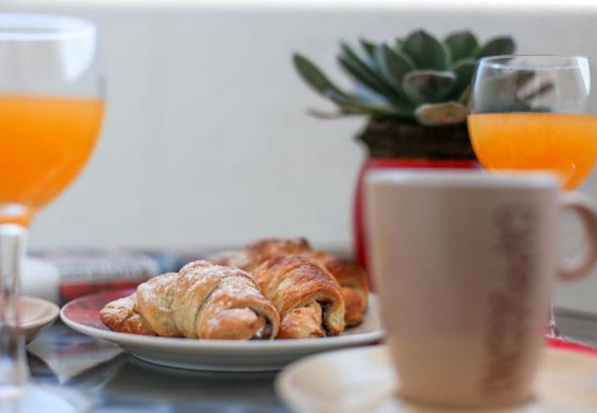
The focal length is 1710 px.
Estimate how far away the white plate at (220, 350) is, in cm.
88.6
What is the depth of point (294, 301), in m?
0.960
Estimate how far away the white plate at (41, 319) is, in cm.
99.3
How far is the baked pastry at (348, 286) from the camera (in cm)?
109.6
